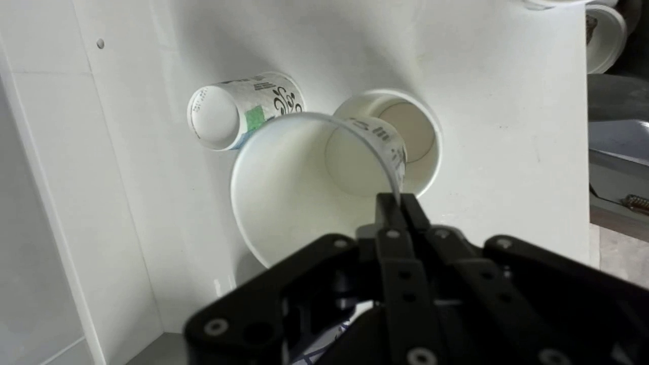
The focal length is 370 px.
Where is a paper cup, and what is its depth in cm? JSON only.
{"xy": [233, 105], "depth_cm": 33.3}
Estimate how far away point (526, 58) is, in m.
0.34
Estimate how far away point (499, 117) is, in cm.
36.2
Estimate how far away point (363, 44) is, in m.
0.39
